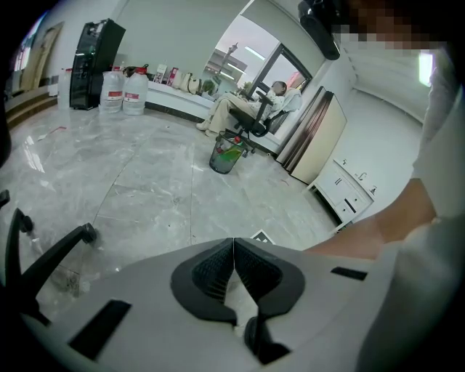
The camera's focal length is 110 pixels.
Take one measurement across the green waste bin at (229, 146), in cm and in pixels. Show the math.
Physical size ≈ 20.1 cm
Edge pixels: (214, 147), (237, 159)
Apparent size = √((237 - 214)² + (159 - 147)²) = 26 px
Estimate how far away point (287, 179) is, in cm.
174.2
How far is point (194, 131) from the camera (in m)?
1.34
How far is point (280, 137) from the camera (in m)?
2.24
